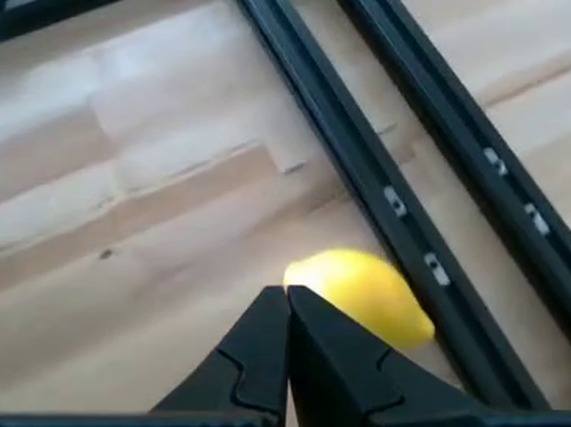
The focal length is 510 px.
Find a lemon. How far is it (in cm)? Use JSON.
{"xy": [360, 294], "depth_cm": 20.4}
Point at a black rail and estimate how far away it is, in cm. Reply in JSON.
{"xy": [407, 205], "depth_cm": 23.1}
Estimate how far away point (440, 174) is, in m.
0.26
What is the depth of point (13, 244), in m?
0.24
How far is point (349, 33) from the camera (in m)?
0.29
